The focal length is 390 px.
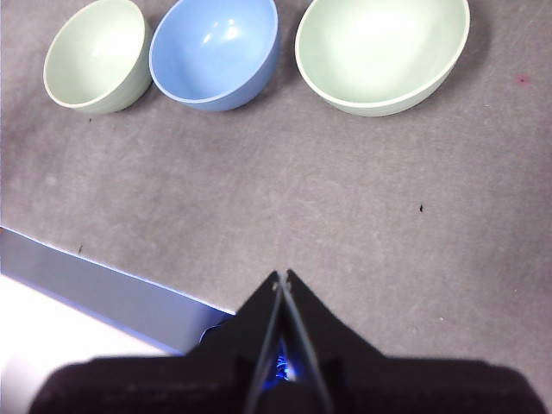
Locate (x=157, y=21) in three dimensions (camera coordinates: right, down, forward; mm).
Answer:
(-157, -231, 489)

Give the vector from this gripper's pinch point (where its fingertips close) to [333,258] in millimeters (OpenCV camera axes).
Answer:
(43, 19, 196)

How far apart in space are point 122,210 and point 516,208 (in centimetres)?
36.8

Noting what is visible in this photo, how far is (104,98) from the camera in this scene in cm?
40.0

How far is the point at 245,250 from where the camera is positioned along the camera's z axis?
359 mm

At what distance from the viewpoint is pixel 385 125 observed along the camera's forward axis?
34.9 cm

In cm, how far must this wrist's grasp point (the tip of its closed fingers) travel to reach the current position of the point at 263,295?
2.5

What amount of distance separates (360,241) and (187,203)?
0.178m

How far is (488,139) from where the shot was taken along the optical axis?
1.035 ft

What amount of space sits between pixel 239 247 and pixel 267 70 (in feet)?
0.552

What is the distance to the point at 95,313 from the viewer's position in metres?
0.416

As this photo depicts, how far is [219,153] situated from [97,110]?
0.147 metres

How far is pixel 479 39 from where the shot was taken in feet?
1.122

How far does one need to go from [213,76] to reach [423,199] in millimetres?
256

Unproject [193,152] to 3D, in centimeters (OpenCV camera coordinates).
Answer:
(-9.4, -5.6, 40.9)

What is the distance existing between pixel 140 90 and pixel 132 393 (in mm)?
436

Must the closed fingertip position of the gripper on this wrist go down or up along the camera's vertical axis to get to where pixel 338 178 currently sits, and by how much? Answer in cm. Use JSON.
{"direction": "up", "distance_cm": 5.0}

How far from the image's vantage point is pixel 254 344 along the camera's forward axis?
0.085 metres

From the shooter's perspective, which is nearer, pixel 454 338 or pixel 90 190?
pixel 454 338

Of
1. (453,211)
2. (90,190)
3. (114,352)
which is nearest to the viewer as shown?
(453,211)

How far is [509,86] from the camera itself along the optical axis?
32.2 cm

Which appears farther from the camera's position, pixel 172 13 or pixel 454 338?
pixel 172 13

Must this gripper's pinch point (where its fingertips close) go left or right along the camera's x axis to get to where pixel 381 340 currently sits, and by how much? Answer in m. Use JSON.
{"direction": "right", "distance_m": 0.076}

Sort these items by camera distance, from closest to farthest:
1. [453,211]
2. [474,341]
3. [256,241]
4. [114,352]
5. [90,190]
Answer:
[474,341], [453,211], [256,241], [114,352], [90,190]

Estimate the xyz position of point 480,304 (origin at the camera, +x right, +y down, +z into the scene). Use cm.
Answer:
(14.4, 7.3, 28.6)

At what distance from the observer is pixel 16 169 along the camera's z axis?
489 millimetres
